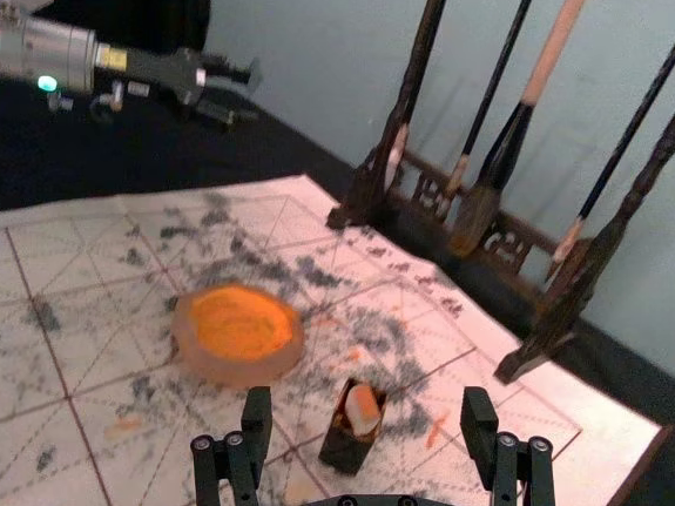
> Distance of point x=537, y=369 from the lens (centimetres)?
It's about 39.5 cm away.
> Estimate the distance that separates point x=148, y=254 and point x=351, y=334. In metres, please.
The distance is about 0.195 m.
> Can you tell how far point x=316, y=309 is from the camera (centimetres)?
It's 40.2 cm away.
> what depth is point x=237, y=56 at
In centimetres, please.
It's about 91.8 cm away.
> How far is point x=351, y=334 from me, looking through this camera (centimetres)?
Close to 37.9 cm.
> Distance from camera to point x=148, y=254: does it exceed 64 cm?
no
